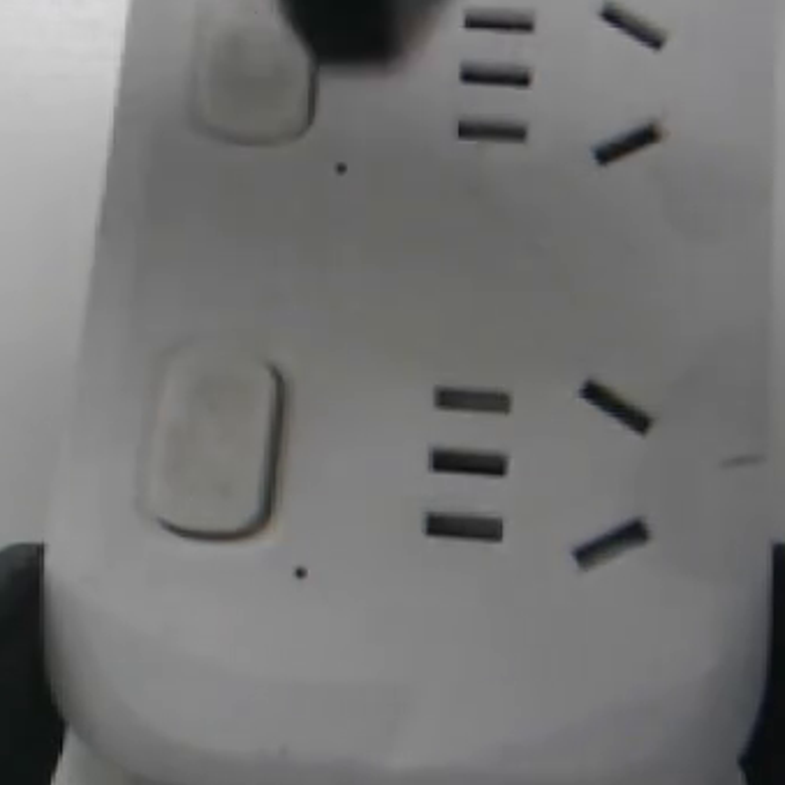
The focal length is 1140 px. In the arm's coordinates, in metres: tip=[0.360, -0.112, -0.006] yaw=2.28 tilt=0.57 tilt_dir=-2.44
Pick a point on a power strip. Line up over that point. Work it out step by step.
Power strip: pixel (404, 654)
Spot straight below the gripper: (414, 673)
Offset right in the picture ≈ -0.001 m
Offset up in the picture ≈ 0.003 m
Picture right, in the arm's axes = (cos(yaw), sin(yaw)) = (cos(2.28), sin(2.28)) = (-0.651, 0.759)
Picture up, in the arm's axes = (-sin(yaw), cos(yaw)) = (-0.759, -0.651)
Move = offset right * picture right + offset up * picture up = -0.001 * (-0.651, 0.759) + 0.003 * (-0.759, -0.651) = (-0.002, -0.003) m
Goal = tip + move = (0.360, -0.112) + (-0.002, -0.003) = (0.358, -0.115) m
Distance to move = sqrt((-0.002)^2 + (-0.003)^2) = 0.004 m
Lined up before moving (within 0.02 m)? 0.004 < 0.02, so yes
